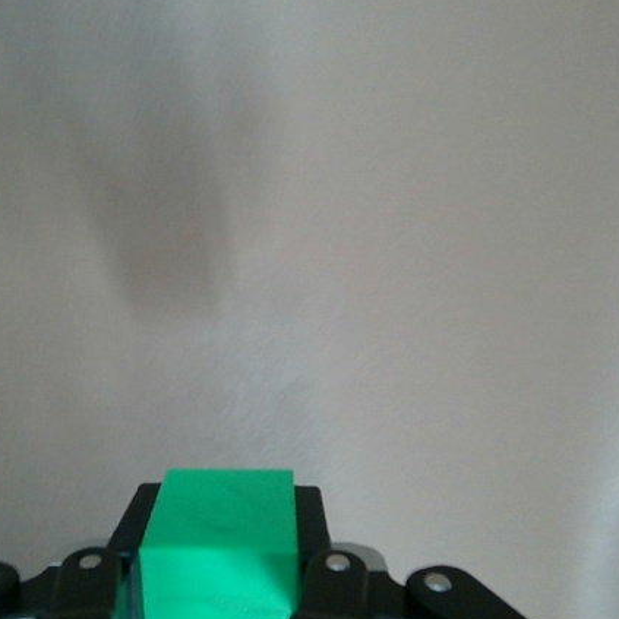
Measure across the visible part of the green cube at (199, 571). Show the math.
Physical span ~ 3.4 cm
Edge pixels: (142, 571), (297, 571)
Apparent span = 297 - 142 = 155 px
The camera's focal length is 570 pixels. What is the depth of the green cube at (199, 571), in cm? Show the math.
Depth = focal length * physical span / apparent span = 570 * 3.4 / 155 = 12.5 cm
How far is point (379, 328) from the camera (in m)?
0.265
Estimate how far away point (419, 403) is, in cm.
28.0
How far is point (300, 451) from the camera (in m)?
0.278
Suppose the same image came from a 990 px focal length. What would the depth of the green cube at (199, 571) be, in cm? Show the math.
Depth = focal length * physical span / apparent span = 990 * 3.4 / 155 = 21.7 cm
